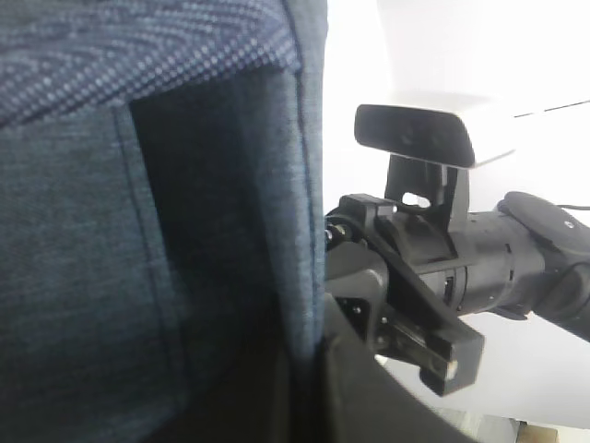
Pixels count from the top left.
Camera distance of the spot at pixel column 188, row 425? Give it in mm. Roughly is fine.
64
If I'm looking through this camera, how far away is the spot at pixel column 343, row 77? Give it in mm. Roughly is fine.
653
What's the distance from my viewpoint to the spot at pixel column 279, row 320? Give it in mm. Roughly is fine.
98
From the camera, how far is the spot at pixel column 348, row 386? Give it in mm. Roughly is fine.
76
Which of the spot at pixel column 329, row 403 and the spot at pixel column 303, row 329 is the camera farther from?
spot at pixel column 303, row 329
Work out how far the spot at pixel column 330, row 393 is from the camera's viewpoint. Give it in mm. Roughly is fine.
75
